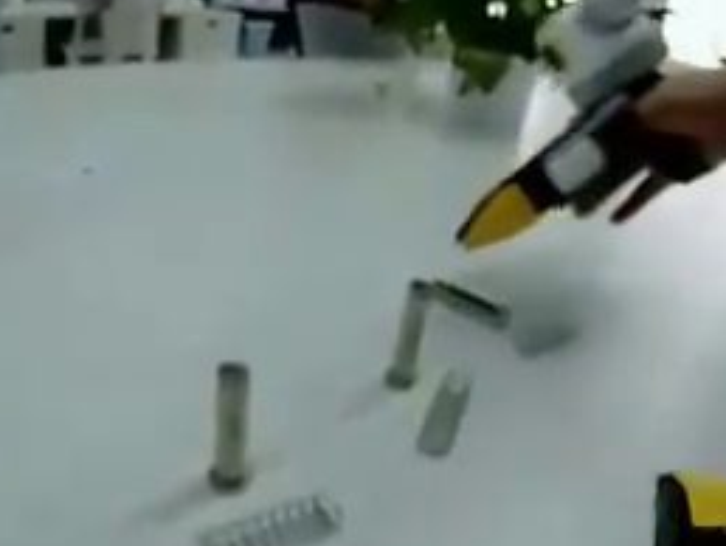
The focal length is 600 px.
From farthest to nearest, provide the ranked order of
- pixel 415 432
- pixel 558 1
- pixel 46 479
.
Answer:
1. pixel 558 1
2. pixel 415 432
3. pixel 46 479

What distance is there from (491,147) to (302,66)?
66.8 centimetres

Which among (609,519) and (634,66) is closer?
(609,519)

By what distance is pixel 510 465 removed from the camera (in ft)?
0.864

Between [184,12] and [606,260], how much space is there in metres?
2.883

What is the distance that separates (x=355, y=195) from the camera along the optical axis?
0.563 meters

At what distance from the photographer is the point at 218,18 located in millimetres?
3025

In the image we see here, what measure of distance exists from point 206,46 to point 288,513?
319.2 cm

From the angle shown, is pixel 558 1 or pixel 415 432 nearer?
pixel 415 432

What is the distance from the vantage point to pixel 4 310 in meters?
0.302

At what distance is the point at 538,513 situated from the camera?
23.8 centimetres

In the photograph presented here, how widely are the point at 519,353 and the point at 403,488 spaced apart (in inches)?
5.45

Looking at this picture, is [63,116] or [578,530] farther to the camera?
[63,116]

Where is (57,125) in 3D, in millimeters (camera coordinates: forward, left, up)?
(650, 377, 176)

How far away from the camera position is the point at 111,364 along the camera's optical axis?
0.934ft

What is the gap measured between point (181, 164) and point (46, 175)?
14.1 cm

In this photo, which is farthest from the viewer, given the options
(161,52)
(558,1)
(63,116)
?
(161,52)

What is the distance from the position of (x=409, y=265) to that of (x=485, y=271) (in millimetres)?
60

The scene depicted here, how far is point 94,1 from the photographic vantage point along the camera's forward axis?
2.416 m

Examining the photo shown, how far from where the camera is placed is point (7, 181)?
0.474 meters

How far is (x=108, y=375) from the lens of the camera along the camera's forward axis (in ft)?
0.907

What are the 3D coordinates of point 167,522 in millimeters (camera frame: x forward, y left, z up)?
(207, 73, -98)

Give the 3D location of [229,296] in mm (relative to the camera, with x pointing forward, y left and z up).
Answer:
(366, 83, -16)
